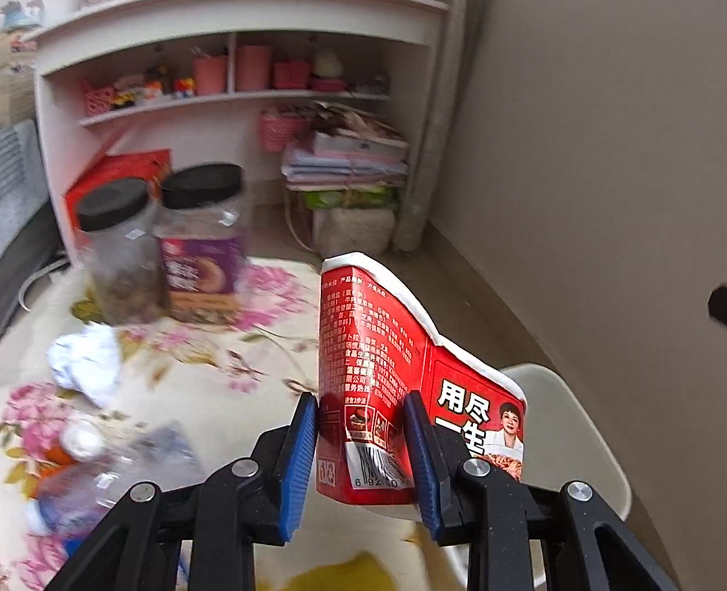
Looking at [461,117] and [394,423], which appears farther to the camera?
[461,117]

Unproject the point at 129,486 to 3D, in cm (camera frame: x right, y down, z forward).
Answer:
(-20.2, 16.0, 21.1)

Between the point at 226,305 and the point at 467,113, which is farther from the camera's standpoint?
the point at 467,113

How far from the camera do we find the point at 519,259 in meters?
0.726

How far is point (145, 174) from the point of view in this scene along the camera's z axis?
73.2cm

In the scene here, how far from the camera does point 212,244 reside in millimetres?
317

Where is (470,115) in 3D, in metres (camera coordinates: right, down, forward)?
(0.286, -0.488, 0.812)

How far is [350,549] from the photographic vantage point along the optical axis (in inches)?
8.19

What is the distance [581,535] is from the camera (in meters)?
0.046

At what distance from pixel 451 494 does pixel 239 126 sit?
1.244 m

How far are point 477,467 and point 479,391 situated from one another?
9.1cm

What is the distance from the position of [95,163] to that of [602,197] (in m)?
1.330

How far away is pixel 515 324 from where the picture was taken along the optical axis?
74.3cm

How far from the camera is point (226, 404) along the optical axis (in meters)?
0.296

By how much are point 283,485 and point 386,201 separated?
916 mm

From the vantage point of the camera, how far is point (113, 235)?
0.282m

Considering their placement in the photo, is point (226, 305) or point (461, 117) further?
point (461, 117)

